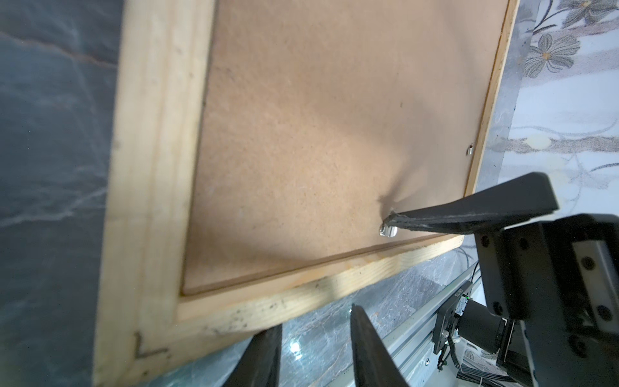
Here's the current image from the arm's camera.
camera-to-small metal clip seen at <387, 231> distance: 5.8 inches
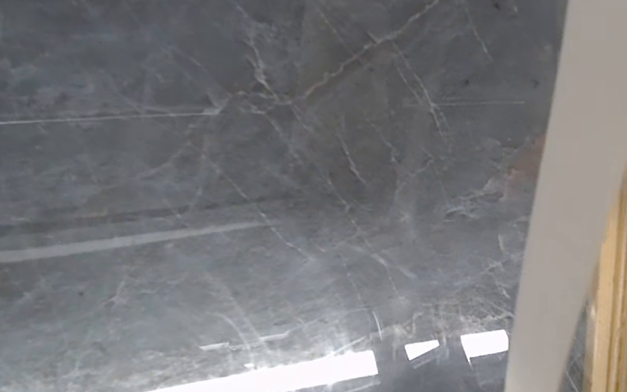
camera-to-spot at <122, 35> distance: 5.4 inches
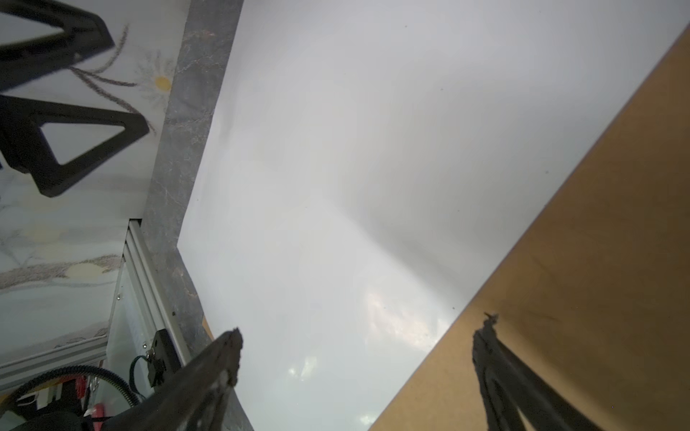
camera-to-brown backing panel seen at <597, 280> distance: 3.7 inches
